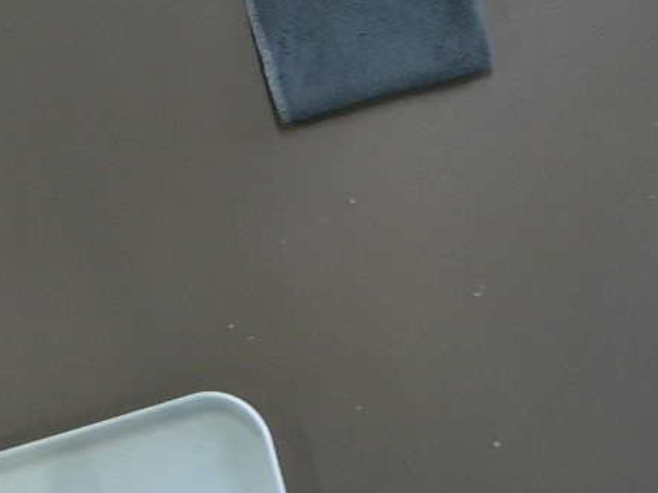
camera range to the surface at column 225, row 161: 388 mm.
the surface at column 648, row 128 camera distance: 366 mm.
estimated depth of the surface at column 408, row 358: 364 mm.
